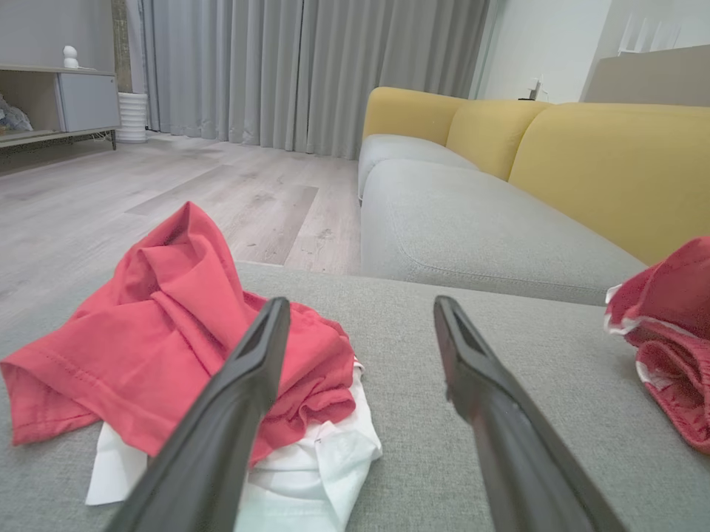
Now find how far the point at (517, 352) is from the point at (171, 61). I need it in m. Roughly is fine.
4.0
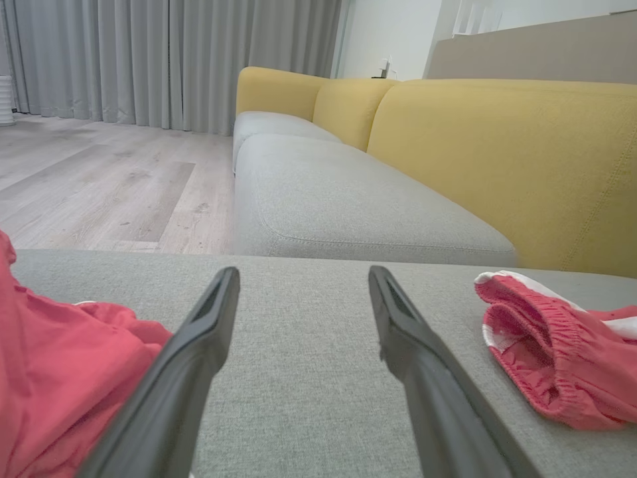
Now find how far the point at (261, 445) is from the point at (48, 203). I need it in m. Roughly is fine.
1.5
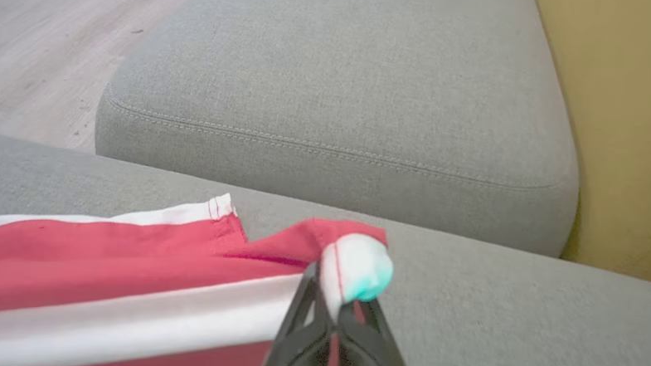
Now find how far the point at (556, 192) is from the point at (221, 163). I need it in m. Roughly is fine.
0.3
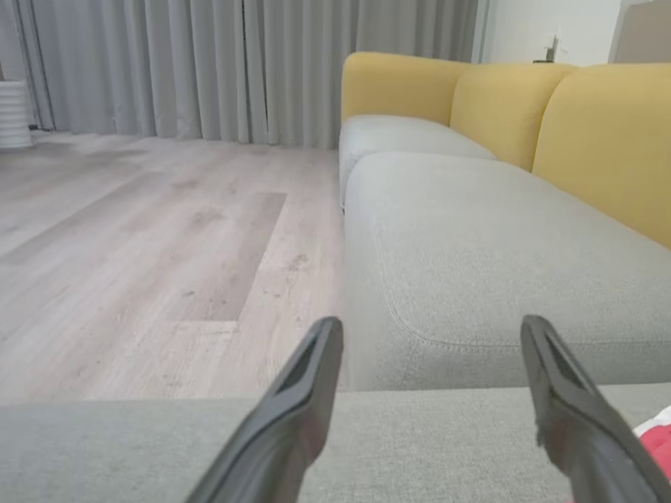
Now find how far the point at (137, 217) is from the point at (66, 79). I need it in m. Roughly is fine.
2.1
